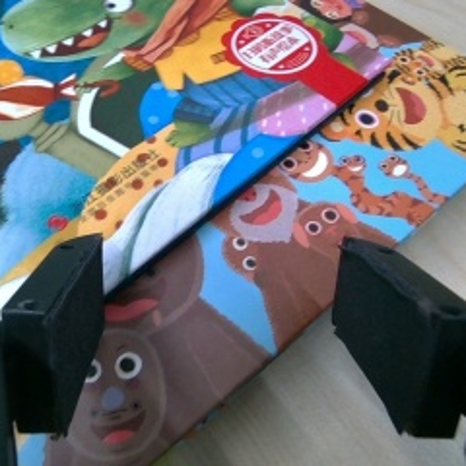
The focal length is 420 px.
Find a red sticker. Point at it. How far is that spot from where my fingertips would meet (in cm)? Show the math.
Where the fingertips would meet: at (211, 257), depth ≈ 11.2 cm
Red sticker: at (274, 45), depth ≈ 15.7 cm
Forward = object depth - fingertip depth = 15.7 - 11.2 = 4.5 cm
Right of the fingertips ≈ 2.7 cm
Down from the fingertips ≈ -7.7 cm
Total distance = √(forward² + right² + down²) = √(4.5² + 2.7² + (-7.7)²) = 9.3 cm
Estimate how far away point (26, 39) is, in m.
0.152
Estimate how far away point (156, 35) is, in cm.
15.5
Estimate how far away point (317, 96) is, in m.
0.144
